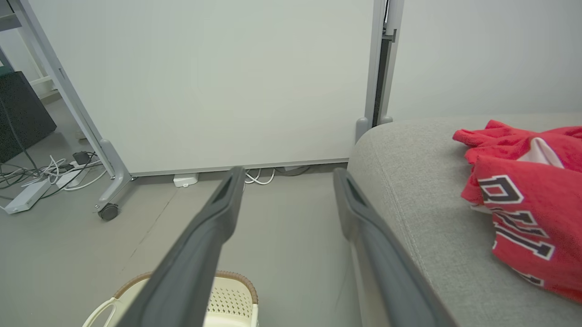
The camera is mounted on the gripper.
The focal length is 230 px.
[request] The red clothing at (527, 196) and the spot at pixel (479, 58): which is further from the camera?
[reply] the spot at pixel (479, 58)
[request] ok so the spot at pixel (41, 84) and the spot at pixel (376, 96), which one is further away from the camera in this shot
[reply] the spot at pixel (41, 84)
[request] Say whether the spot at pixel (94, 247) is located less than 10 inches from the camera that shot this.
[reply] no
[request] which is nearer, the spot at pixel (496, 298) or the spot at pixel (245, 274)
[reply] the spot at pixel (496, 298)
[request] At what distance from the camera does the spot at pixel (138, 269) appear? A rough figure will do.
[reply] approx. 25 inches
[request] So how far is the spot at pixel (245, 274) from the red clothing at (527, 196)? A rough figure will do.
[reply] approx. 23 inches
